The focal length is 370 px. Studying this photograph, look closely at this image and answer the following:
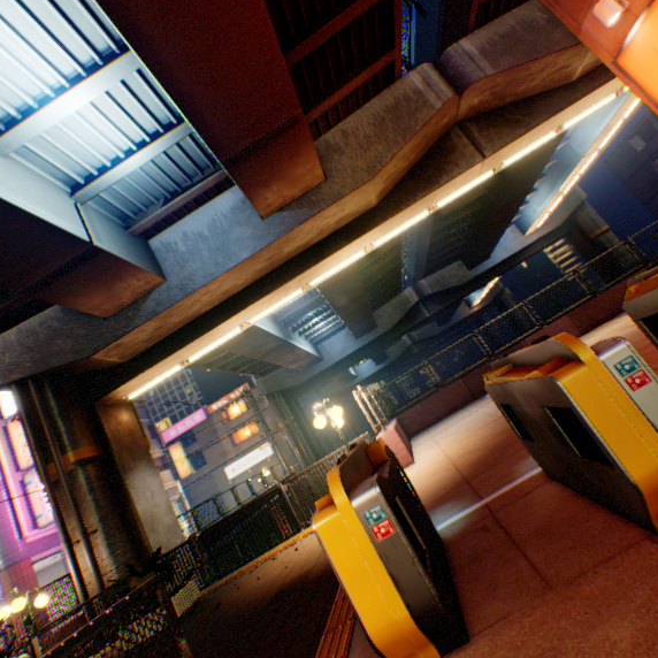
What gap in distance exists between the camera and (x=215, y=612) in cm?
616

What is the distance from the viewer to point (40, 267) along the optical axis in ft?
26.8

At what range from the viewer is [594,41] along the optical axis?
7.11 meters

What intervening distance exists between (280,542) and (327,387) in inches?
1933

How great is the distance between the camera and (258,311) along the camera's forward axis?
12.3m

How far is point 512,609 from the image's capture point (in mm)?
2212

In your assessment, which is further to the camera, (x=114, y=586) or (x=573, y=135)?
(x=573, y=135)

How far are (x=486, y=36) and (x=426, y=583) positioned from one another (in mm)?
13262

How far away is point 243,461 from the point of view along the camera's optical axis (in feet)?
143

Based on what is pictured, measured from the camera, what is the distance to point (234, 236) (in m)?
10.6

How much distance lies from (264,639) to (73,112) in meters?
8.92

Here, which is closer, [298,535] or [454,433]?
[298,535]

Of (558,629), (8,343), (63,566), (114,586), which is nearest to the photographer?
(558,629)

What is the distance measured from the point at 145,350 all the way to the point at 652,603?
41.9 ft

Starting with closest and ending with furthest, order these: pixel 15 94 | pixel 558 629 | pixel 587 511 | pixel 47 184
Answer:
pixel 558 629, pixel 587 511, pixel 15 94, pixel 47 184

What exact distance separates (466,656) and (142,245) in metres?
11.3

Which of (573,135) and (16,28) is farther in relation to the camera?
(573,135)

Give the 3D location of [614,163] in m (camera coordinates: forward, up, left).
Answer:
(37.21, 17.18, -29.77)

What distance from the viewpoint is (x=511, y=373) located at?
125 inches

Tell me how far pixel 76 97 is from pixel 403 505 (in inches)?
337

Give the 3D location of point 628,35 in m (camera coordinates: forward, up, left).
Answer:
(6.29, 5.19, -5.30)

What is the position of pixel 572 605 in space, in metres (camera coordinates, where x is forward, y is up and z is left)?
(1.97, -1.50, -1.33)

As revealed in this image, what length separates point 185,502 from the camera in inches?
1346
